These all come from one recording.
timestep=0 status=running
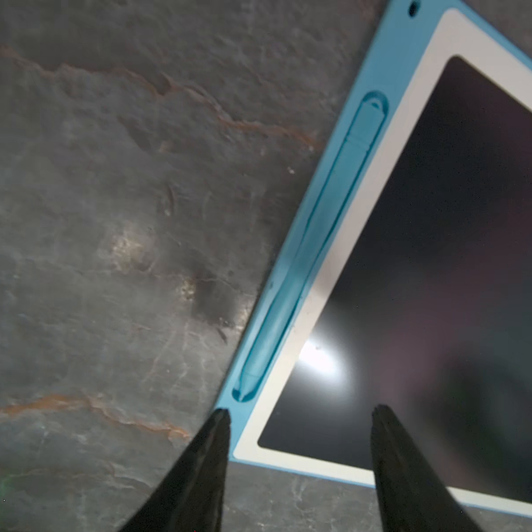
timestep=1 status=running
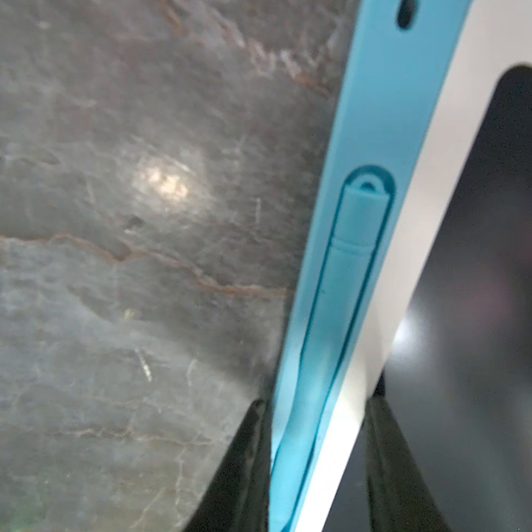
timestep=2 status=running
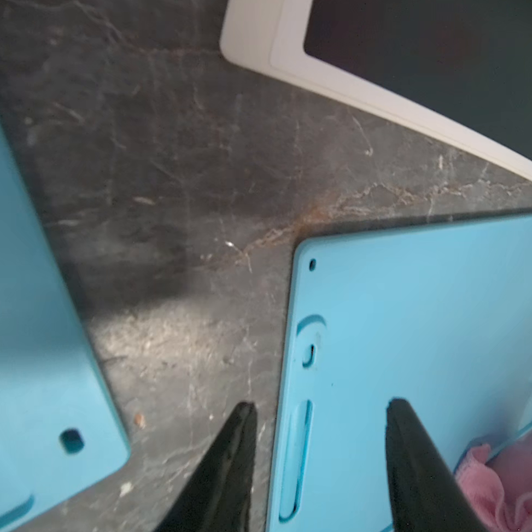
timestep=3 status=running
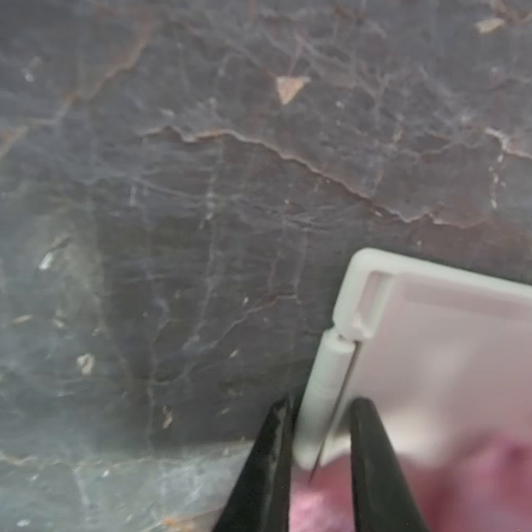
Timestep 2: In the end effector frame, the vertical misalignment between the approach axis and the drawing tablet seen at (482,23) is 3.4in up.
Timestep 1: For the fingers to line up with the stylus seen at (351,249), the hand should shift 0.3in to the right.
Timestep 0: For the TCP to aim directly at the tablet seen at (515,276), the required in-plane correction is 3.8in to the right and 0.9in up.
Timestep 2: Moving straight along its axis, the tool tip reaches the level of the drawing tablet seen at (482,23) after 3.7in.
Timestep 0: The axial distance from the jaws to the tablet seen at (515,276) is 2.1in.
